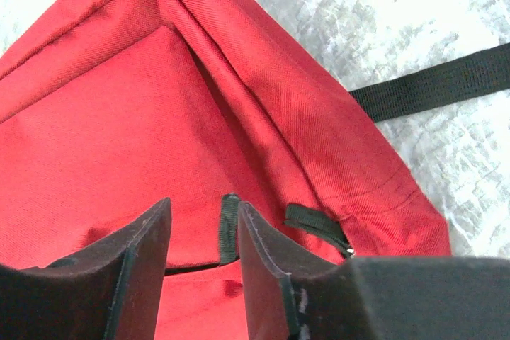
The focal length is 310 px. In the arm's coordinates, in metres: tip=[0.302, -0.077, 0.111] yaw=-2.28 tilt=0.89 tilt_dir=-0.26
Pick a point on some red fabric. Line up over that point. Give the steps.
Red fabric: at (152, 99)
Spot straight below the gripper: (243, 192)
Offset right in the image ≈ -0.054 m
Offset up in the image ≈ 0.058 m
Image right, in the arm's axes = (cos(yaw), sin(yaw)) = (cos(-2.28), sin(-2.28)) = (-0.651, -0.759)
Image up, in the arm's axes = (-sin(yaw), cos(yaw)) = (0.759, -0.651)
Move = offset right × image right + offset up × image up = -0.054 × (-0.651, -0.759) + 0.058 × (0.759, -0.651) = (0.079, 0.003) m
Target = tip + move = (0.302, -0.077) + (0.079, 0.003) = (0.381, -0.074) m
Length of the move = √(0.079² + 0.003²) = 0.079 m
Lined up to begin with (within 0.02 m)? 0.079 ≥ 0.02, so no
